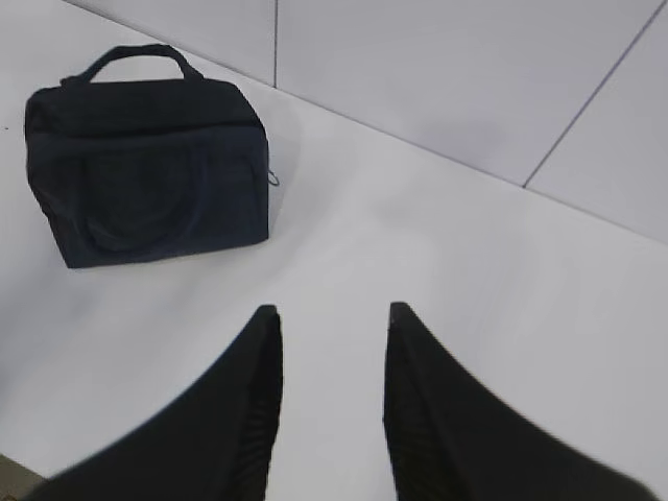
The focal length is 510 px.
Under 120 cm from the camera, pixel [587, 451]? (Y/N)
Y
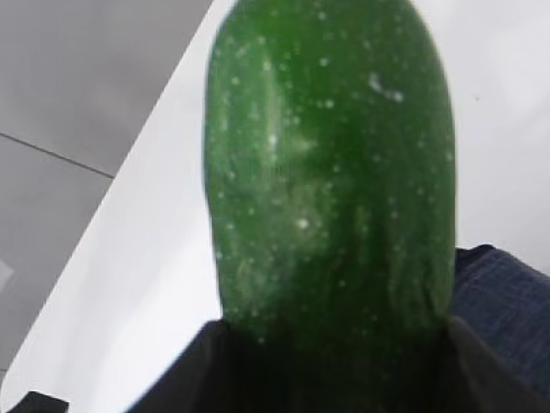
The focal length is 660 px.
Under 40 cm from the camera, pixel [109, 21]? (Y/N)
N
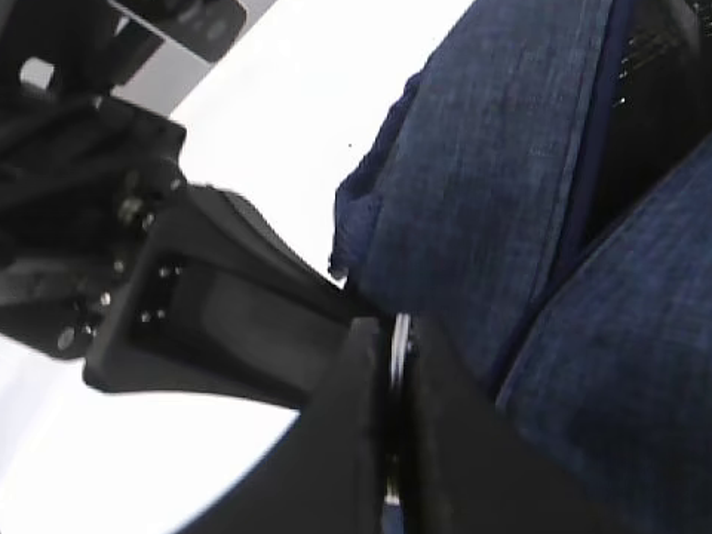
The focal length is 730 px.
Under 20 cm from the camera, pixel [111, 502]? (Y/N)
N
